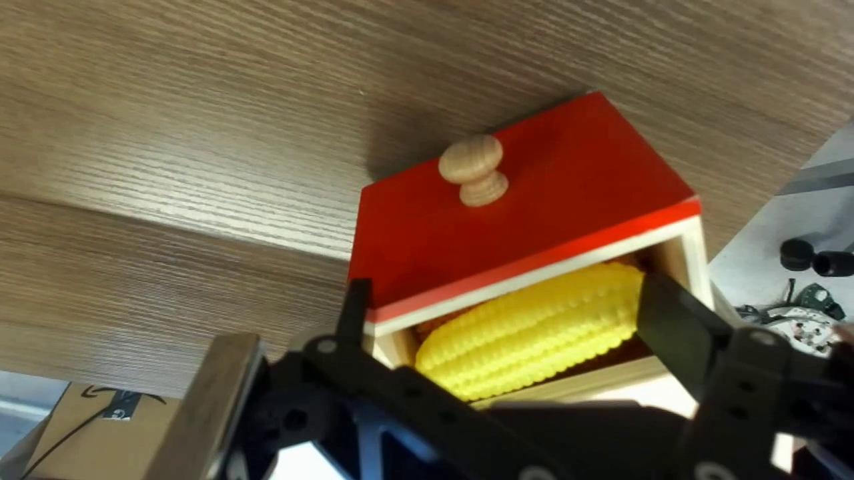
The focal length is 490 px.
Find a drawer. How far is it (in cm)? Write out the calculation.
Position in the image: (528, 207)
Edges: (352, 258), (692, 192)
Size in the image = √((692 − 352)² + (258 − 192)²) = 346 px
True size ≈ 11.0 cm
Depth = focal length × true size / size in the image = 490 × 11.0 / 346 = 15.6 cm
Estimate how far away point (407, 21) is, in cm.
19.7
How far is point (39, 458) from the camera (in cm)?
115.5
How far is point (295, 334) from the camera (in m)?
0.310
